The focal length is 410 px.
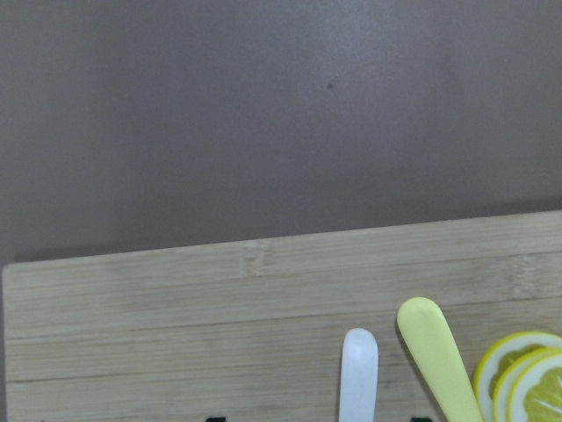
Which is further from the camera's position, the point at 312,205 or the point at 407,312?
the point at 312,205

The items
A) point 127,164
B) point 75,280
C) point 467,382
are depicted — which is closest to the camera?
point 467,382

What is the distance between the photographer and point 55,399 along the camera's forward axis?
21.6 cm

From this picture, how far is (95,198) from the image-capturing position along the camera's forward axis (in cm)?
24.1

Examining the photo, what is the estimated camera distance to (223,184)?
236mm

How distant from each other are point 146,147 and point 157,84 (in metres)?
0.038

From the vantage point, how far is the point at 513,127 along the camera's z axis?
0.225 meters

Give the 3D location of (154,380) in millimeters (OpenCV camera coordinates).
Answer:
(-66, 89, 212)

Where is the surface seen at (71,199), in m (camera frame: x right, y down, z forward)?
(-0.126, -0.006, 0.242)

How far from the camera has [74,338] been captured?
0.714ft

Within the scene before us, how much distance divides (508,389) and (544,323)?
0.039 metres

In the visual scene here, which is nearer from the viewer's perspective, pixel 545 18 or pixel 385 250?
pixel 385 250

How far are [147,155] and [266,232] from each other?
8.5cm

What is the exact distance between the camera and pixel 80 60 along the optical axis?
249mm

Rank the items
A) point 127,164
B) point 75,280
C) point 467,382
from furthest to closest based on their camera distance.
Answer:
point 127,164
point 75,280
point 467,382

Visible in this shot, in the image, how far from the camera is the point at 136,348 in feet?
0.704

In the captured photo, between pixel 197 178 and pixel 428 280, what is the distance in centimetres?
13.8

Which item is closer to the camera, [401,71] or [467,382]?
[467,382]

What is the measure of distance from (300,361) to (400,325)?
53 millimetres

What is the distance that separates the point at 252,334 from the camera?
0.210m

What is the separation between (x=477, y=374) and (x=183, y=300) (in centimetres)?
15.0

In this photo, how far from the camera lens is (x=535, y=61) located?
227 mm

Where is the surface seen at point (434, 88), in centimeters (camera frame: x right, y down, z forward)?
(8.6, -6.9, 23.0)
